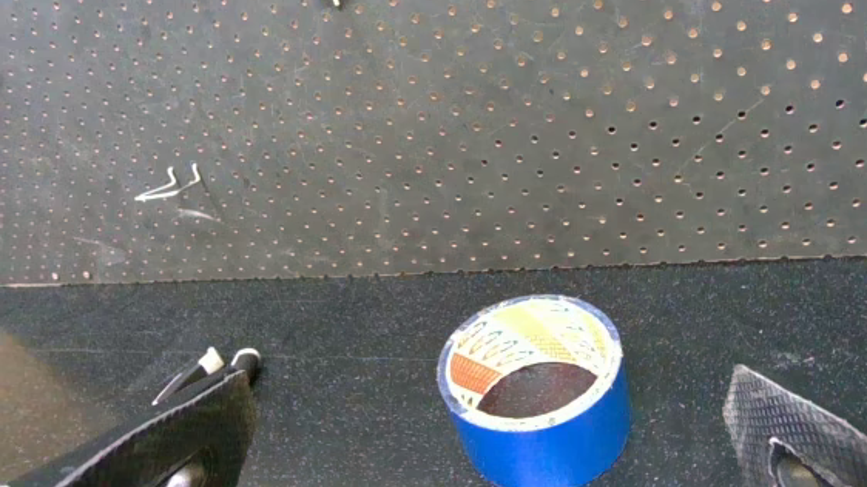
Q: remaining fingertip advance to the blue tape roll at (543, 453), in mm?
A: 71
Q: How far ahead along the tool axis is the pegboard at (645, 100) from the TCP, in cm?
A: 24.1
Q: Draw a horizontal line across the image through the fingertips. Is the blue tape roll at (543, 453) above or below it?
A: Below.
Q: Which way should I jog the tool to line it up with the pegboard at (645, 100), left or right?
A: right
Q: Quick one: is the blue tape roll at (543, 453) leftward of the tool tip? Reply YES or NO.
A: NO.
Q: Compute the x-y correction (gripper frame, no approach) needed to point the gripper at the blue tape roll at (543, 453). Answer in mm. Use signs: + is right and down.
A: 21, 118
